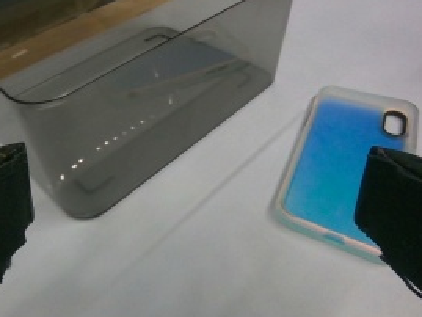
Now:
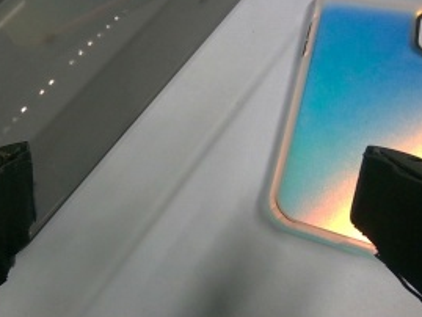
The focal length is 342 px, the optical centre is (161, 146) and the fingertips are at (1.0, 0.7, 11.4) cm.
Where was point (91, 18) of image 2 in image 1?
[162, 86]
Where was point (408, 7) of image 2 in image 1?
[378, 106]
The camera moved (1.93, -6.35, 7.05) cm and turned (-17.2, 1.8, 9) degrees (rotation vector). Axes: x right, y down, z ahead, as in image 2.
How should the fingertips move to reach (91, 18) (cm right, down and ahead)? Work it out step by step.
Same point in image 1: (162, 86)
Lens distortion: small
With the camera's turn undone = (162, 86) rotated by (17.2, -1.8, -9) degrees = (132, -27)
Shift in y = -27 - 18 = -45 px
Pixels from centre = -27 - 146 = -173 px
Depth = (focal length * move down - pixels from centre * move ahead) / shift = (342 * (-6.35) - (-173) * 7.05) / (-45) = (-2171.7 - (-1219.65)) / (-45) = -952.05 / (-45) = 21.2 cm
Right of the camera = (x - centre x) * depth / focal length = (91 - 161) * 21.2 / 342 = -4.3 cm
Down from the camera = (y - centre y) * depth / focal length = (18 - 146) * 21.2 / 342 = -7.9 cm
Offset = (right, down, depth) - fingertips = (-4.3, -7.9, 21.2) - (1.0, 0.7, 11.4) = (-5.3, -8.6, 9.8) cm
Between the fingers? no
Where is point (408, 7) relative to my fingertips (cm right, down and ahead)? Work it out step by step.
Same point in image 1: (378, 106)
Lens distortion: small
With the camera's turn undone = (378, 106) rotated by (17.2, -1.8, -9) degrees = (366, -40)
Shift in y = -40 - 7 = -47 px
Pixels from centre = -40 - 146 = -186 px
Depth = (focal length * move down - pixels from centre * move ahead) / shift = (342 * (-6.35) - (-186) * 7.05) / (-47) = (-2171.7 - (-1311.3)) / (-47) = -860.4 / (-47) = 18.3 cm
Right of the camera ≈ 13.4 cm
Down from the camera ≈ -7.6 cm
Offset = (right, down, depth) - fingertips = (13.4, -7.6, 18.3) - (1.0, 0.7, 11.4) = (12.4, -8.3, 6.9) cm
Between the fingers? no
